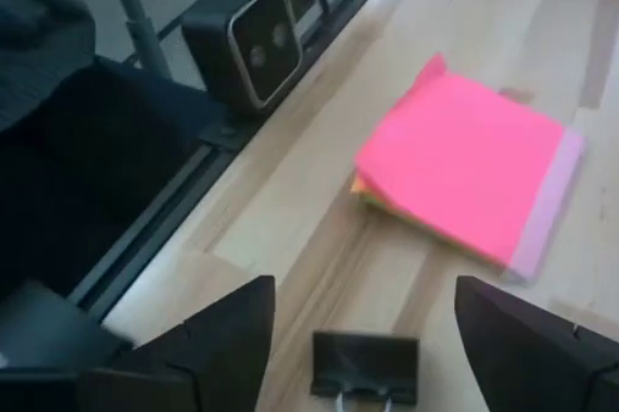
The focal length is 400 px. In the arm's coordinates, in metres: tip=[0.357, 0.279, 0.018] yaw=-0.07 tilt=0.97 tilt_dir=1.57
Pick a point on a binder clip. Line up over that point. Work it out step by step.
Binder clip: at (366, 365)
Going straight down, the gripper lands at: (369, 329)
Offset right in the image ≈ -0.001 m
Offset up in the image ≈ -0.014 m
Image right, in the arm's axes = (cos(yaw), sin(yaw)) = (cos(-0.07), sin(-0.07)) = (0.998, -0.070)
Image up, in the arm's axes = (-sin(yaw), cos(yaw)) = (0.070, 0.998)
Move = offset right * image right + offset up * image up = -0.001 * (0.998, -0.070) + (-0.014) * (0.070, 0.998) = (-0.002, -0.014) m
Target = tip + move = (0.357, 0.279) + (-0.002, -0.014) = (0.355, 0.265) m
Length of the move = sqrt((-0.002)^2 + (-0.014)^2) = 0.014 m
Lined up before moving (within 0.02 m)? 0.014 < 0.02, so yes
